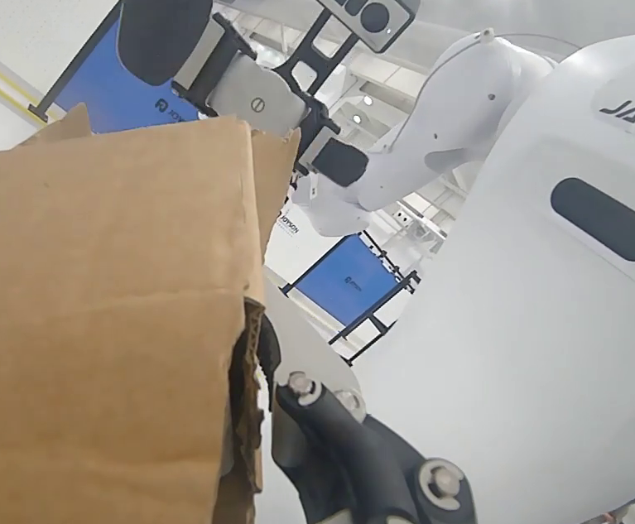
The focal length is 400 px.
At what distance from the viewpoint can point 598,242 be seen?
0.836ft

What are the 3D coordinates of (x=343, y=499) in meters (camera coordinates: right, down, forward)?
(0.005, 0.043, 0.071)

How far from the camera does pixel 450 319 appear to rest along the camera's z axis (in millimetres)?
336

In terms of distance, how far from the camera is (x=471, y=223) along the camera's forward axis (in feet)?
1.120

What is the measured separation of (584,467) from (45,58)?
311.4cm

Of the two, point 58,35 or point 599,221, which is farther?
point 58,35

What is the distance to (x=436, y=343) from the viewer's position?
13.31 inches

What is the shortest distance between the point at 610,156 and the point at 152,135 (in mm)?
258

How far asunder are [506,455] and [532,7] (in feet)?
19.532

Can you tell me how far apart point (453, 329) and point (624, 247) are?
0.124 meters

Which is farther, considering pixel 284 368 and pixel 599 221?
pixel 599 221

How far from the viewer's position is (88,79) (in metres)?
2.448

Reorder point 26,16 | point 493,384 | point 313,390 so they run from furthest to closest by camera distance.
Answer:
point 26,16
point 493,384
point 313,390

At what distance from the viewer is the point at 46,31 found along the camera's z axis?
86.50 inches

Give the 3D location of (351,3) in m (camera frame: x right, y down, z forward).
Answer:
(0.022, -0.167, 0.265)

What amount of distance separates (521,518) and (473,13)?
6305mm

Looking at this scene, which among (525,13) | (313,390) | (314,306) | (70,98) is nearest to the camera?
(313,390)

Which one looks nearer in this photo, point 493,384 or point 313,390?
point 313,390

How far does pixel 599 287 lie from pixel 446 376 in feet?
0.390

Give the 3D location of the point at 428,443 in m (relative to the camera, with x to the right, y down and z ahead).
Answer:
(0.084, 0.138, 0.310)

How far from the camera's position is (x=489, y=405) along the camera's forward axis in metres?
0.293

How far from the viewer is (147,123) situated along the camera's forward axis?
109.33 inches

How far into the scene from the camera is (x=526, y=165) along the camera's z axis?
11.88 inches
